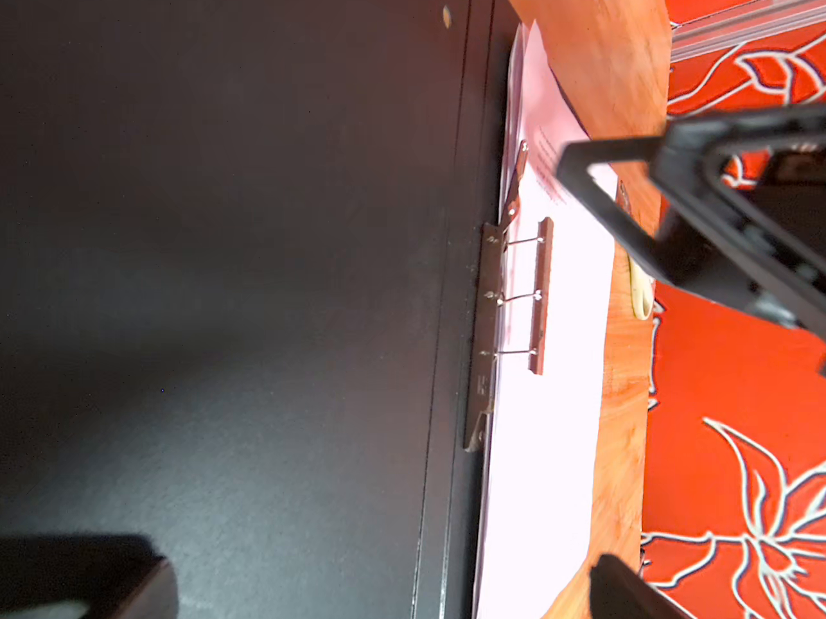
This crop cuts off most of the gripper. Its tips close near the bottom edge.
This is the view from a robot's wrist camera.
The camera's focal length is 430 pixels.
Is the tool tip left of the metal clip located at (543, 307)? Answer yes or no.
Yes
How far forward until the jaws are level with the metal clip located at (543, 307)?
16.2 centimetres
